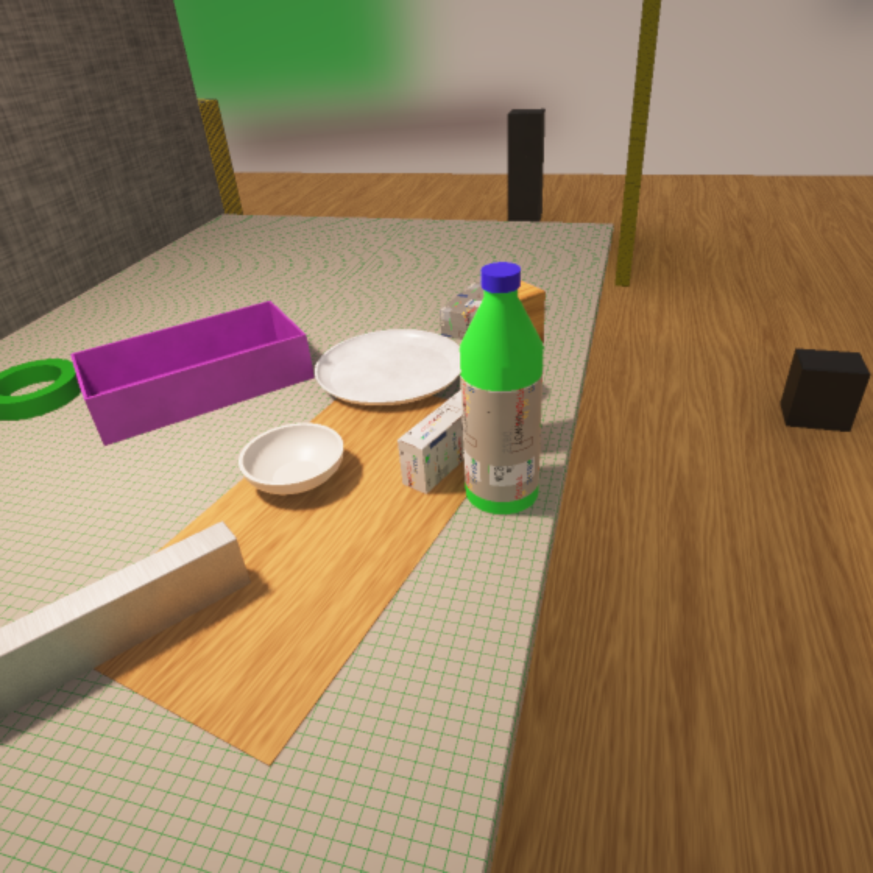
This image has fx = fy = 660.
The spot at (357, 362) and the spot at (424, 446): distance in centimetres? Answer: 28
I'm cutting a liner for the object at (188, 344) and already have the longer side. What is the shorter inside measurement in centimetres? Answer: 12
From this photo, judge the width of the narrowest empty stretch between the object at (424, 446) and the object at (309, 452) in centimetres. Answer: 6
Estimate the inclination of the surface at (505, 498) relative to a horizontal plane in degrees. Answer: 90
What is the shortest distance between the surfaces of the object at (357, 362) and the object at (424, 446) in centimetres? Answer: 7
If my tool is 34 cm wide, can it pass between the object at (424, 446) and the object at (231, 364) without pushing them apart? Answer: nope
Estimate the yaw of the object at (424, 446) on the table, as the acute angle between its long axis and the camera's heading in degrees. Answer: 39
